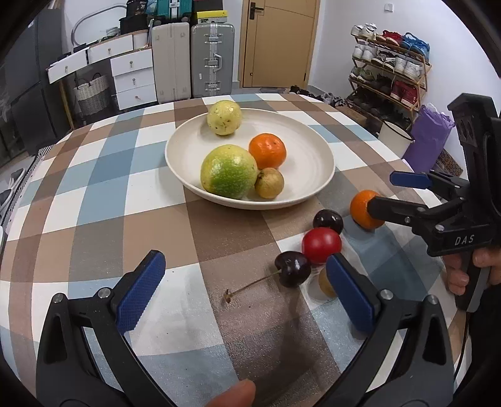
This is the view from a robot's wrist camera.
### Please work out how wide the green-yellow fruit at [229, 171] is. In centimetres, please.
My estimate is 6 centimetres.

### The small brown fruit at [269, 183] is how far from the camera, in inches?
Depth: 8 inches.

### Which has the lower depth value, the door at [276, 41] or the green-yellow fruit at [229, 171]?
That would be the green-yellow fruit.

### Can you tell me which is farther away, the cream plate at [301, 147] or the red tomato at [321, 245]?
The cream plate.

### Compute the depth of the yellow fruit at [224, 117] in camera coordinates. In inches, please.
About 11 inches.

